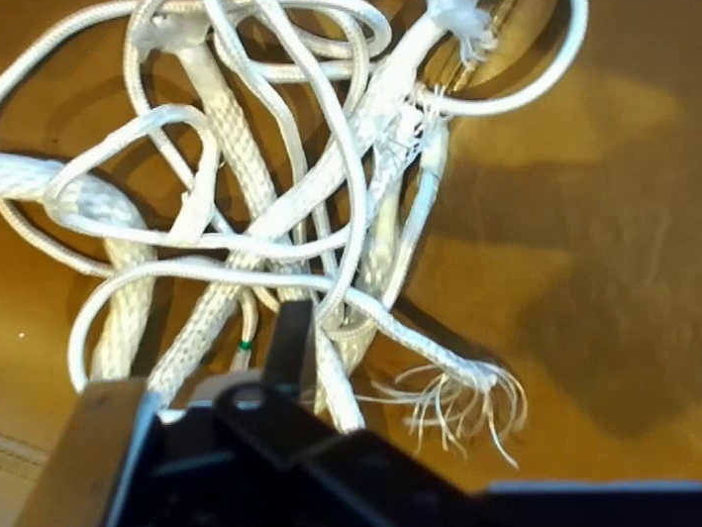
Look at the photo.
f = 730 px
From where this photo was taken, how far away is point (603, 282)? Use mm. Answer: 307 millimetres
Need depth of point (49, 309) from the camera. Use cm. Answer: 32.7 centimetres
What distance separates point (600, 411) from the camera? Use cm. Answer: 33.2 centimetres
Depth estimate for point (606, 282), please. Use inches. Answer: 12.1 inches
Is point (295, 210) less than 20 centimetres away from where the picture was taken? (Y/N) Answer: N
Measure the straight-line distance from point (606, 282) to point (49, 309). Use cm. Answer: 24.3 centimetres
